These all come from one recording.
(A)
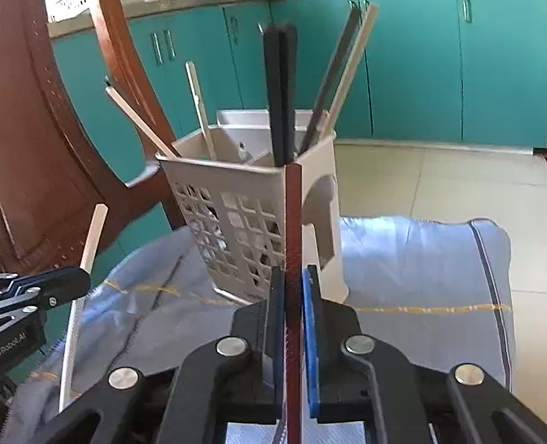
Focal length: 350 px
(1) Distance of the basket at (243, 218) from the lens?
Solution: about 0.259 meters
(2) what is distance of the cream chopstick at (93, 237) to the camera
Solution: about 0.217 meters
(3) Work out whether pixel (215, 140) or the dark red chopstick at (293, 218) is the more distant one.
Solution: pixel (215, 140)
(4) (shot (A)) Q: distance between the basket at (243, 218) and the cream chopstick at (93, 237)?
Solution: about 0.109 meters
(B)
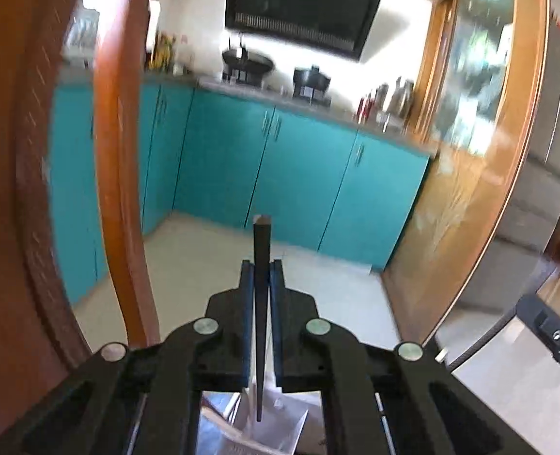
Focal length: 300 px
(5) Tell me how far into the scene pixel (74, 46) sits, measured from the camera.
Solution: about 0.532 meters
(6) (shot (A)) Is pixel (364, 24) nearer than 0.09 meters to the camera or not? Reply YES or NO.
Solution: NO
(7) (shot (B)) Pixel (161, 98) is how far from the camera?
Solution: about 1.024 meters
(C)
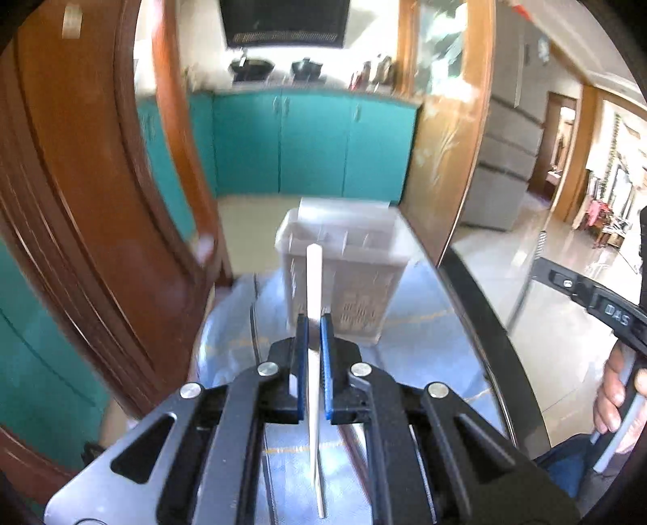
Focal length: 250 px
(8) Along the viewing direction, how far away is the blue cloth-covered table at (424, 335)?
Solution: about 0.352 meters
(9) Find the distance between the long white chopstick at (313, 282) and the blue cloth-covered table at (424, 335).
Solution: about 0.307 meters
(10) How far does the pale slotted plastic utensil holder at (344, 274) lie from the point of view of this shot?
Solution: about 0.270 meters
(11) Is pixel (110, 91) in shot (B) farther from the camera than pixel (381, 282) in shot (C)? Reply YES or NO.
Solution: NO
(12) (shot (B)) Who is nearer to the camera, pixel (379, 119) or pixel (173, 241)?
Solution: pixel (173, 241)
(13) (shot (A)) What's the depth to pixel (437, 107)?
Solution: about 1.353 meters
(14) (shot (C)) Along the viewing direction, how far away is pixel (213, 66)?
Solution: about 1.374 meters
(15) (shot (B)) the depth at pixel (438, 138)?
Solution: about 1.398 meters
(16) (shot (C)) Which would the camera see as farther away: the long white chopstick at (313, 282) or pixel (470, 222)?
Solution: pixel (470, 222)
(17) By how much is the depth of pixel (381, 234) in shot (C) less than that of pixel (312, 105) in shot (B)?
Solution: 1.049 meters
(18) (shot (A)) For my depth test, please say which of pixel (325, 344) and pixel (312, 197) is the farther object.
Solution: pixel (312, 197)
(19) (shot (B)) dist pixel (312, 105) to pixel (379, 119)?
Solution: about 0.589 meters
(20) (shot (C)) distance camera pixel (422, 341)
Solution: about 0.344 meters
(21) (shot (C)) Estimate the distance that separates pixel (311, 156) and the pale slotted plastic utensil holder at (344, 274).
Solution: about 1.380 meters
